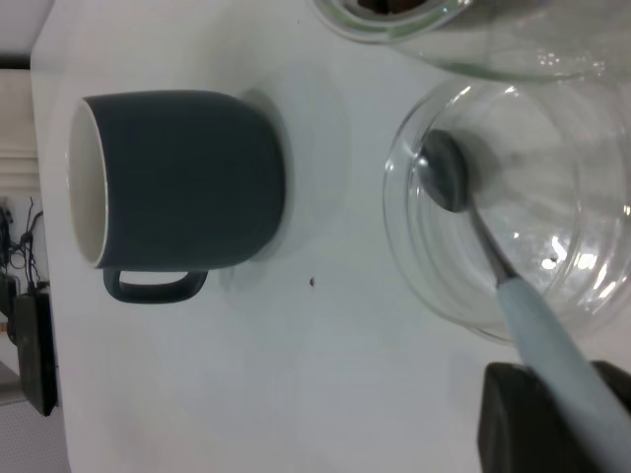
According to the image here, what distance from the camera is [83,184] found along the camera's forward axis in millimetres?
304

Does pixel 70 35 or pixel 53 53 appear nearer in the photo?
pixel 70 35

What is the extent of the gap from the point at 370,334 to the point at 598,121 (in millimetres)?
127

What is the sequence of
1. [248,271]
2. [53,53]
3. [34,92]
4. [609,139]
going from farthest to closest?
[34,92]
[53,53]
[248,271]
[609,139]

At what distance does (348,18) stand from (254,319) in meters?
0.232

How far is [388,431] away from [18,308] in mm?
1349

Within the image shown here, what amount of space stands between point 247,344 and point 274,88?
14.6 centimetres

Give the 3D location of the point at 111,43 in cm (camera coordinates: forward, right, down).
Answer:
(50.9, -16.7, -16.7)

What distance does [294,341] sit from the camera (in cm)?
30.5

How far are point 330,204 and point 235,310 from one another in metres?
0.120

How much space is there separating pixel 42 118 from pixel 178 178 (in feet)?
1.938

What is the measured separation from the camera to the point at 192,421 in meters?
0.430

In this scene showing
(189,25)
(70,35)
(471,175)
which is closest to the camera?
(471,175)

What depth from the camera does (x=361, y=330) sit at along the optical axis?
25.8 cm

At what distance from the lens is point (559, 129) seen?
0.566 ft

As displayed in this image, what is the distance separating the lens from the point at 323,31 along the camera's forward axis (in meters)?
0.262

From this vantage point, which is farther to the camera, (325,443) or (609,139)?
(325,443)

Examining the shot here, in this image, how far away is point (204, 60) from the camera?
36.2 cm

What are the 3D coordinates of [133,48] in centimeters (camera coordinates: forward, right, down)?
(46.4, -13.6, -14.8)

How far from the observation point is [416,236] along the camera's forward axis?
8.82 inches

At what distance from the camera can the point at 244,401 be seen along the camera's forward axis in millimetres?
358

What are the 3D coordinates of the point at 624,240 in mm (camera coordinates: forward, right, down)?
(161, 83, 0)

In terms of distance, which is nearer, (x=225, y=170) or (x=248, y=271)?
(x=225, y=170)
